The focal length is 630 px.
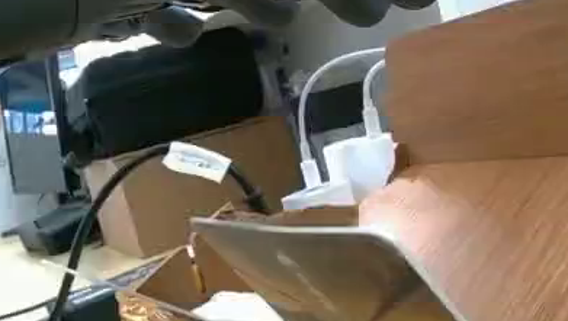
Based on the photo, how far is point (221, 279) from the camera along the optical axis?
0.883 feet

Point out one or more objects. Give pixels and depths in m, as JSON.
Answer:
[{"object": "card", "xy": [375, 317], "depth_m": 0.102}]

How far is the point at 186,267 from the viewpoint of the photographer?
0.887 ft

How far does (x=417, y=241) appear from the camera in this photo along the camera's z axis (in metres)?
0.257

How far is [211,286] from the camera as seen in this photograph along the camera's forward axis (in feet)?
0.891

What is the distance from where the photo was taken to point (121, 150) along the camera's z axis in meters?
0.786
